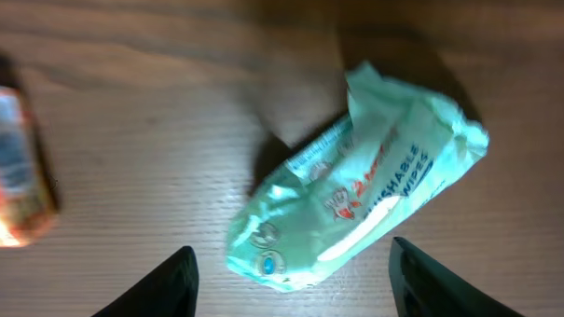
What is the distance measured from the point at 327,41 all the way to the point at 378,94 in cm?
3.4

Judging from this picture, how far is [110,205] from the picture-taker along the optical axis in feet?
0.547

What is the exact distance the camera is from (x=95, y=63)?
5.51 inches

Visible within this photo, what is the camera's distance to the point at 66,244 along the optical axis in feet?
0.581

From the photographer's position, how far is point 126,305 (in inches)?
2.45

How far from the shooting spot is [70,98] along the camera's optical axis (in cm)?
14.6

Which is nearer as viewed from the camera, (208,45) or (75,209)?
(208,45)

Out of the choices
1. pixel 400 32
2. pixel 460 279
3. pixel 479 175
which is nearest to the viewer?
pixel 460 279

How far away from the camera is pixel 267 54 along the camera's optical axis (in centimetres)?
13.6

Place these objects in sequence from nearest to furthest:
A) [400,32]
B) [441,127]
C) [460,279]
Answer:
1. [460,279]
2. [441,127]
3. [400,32]

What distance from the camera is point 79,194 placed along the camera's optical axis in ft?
0.540

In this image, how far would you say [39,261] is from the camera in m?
0.182

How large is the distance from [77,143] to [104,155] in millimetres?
14

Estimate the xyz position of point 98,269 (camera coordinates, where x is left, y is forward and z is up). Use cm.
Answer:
(11.1, 18.3, -6.8)

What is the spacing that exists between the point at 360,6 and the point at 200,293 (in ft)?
0.589

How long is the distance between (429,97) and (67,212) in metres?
0.191

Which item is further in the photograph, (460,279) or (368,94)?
(368,94)

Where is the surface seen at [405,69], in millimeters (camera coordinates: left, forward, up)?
(-56, 136, 40)

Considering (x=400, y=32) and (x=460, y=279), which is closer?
(x=460, y=279)

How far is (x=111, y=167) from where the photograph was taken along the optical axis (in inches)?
6.23

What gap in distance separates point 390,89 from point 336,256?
0.228ft

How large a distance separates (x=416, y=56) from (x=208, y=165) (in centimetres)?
11.2

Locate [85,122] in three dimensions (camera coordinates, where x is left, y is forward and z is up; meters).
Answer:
(0.098, 0.150, 0.018)
